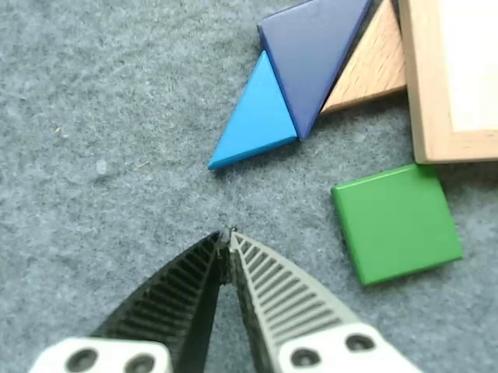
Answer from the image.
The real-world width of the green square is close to 3.5 centimeters.
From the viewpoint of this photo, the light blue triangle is 12.6 centimeters away.
